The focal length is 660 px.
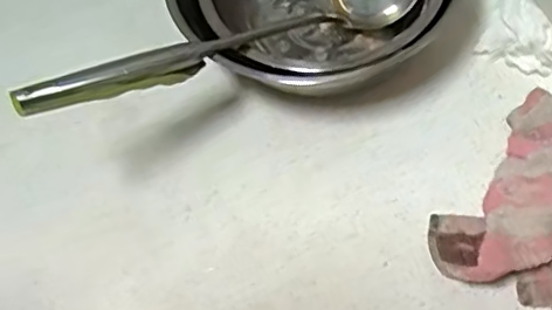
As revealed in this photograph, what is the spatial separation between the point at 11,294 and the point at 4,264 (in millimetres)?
25

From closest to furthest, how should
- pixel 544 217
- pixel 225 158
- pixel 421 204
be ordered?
pixel 544 217
pixel 421 204
pixel 225 158

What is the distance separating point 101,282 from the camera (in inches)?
21.12

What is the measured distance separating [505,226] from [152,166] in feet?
0.96

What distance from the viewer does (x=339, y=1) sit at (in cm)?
61.0

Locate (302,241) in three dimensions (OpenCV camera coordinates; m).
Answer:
(0.022, 0.067, 0.523)

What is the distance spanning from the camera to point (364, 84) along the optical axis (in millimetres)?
573

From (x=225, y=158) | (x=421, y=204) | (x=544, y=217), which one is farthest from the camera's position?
(x=225, y=158)

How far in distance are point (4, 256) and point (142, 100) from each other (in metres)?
0.17

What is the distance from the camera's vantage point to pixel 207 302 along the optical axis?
509 mm

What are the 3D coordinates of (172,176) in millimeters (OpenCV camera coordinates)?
(-82, 17, 567)

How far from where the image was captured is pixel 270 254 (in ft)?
1.70

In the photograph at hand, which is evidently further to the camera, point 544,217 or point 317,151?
point 317,151

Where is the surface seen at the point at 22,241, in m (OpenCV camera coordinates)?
(-0.193, 0.067, 0.562)

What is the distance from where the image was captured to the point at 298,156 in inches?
21.95

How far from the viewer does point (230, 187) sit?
551mm

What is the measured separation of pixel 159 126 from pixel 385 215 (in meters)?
0.22

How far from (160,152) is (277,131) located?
3.88 inches

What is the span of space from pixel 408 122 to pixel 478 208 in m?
0.10

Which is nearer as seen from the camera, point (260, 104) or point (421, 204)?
point (421, 204)

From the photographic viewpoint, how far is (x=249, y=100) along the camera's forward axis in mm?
592

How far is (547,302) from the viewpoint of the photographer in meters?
0.46

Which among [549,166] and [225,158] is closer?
[549,166]
